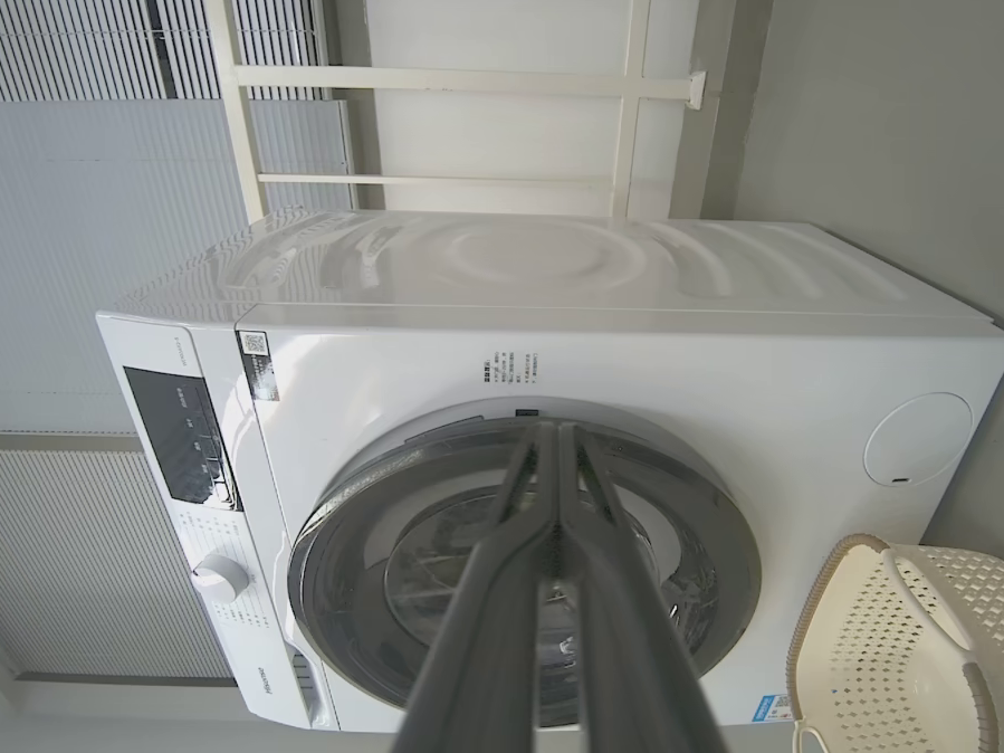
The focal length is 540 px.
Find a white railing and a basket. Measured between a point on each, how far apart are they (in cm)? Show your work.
White railing: at (628, 86), depth ≈ 101.3 cm
Basket: at (881, 689), depth ≈ 57.1 cm
Difference across the image ≈ 88.5 cm
Depth difference = 101.3 - 57.1 = 44.2 cm
Distance = √(difference across the image² + depth difference²) = √(88.5² + 44.2²) = 98.9 cm
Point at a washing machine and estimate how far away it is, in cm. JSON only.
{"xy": [345, 360], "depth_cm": 43.3}
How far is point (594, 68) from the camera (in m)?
1.063
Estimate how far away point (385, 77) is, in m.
1.002
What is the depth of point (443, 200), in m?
1.153
